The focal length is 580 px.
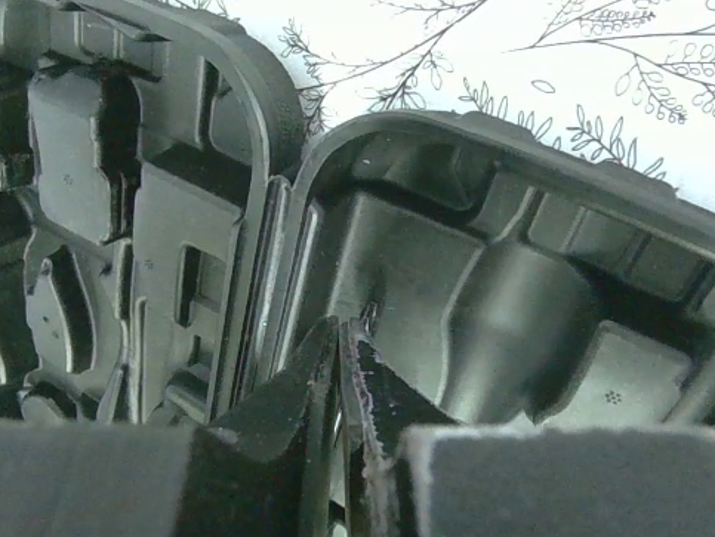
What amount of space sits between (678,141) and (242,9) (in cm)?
12.0

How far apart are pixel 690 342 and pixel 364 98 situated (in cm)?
10.1

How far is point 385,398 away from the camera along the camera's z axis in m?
0.091

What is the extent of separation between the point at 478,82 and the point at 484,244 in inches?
1.61

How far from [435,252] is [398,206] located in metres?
0.016

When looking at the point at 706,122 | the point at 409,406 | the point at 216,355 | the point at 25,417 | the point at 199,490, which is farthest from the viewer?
the point at 25,417

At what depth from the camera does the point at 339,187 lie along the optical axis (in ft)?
0.502

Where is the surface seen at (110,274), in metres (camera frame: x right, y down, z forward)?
(-0.092, 0.002, 0.213)

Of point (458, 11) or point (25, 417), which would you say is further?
point (25, 417)

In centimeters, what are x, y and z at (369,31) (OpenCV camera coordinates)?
(0.3, -6.2, 15.1)

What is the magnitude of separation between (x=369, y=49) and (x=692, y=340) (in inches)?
4.19

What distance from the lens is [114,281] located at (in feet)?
0.699

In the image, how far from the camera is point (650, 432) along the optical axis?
34mm

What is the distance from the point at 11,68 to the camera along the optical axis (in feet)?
0.640

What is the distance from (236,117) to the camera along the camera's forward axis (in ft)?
0.559

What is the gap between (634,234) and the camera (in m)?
0.137

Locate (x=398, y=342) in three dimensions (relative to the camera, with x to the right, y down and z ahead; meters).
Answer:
(0.012, 0.021, 0.167)

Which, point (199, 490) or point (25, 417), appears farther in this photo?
point (25, 417)

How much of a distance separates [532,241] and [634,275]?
0.025 metres

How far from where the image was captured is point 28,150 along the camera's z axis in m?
0.205

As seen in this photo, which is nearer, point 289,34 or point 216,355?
point 289,34

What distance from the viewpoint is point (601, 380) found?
139 millimetres

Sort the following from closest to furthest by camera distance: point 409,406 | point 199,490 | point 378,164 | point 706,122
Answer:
point 199,490 < point 409,406 < point 706,122 < point 378,164
